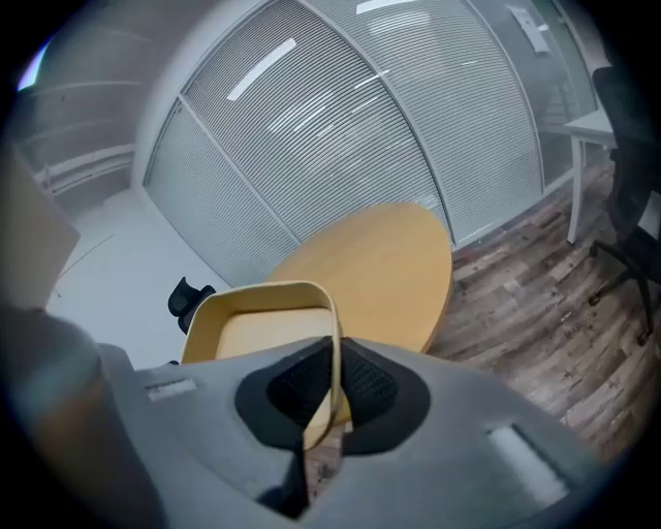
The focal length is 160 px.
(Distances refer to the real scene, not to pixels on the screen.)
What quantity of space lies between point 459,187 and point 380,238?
103.7 cm

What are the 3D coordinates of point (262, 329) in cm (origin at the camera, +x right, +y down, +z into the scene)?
(-7.3, 7.0, 15.0)

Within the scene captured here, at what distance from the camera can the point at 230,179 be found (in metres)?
1.062

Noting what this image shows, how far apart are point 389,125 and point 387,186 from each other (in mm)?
423

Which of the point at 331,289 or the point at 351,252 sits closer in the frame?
the point at 331,289

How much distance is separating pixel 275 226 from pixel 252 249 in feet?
1.224

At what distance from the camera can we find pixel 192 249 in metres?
1.507

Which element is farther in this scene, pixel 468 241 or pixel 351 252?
pixel 468 241

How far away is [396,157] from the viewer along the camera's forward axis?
910mm

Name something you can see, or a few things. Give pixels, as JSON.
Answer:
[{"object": "blind-covered glass wall", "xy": [392, 133]}]

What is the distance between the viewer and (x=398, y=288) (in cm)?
31.7

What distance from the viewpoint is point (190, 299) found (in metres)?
0.934

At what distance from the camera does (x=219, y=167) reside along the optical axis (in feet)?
3.303

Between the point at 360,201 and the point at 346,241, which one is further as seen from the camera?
the point at 360,201

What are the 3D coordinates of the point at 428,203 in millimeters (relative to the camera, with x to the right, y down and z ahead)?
(740, -463, 1051)

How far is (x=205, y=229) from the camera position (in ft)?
4.411

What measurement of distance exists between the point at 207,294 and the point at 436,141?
6.465 feet

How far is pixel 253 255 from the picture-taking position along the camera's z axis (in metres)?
1.468
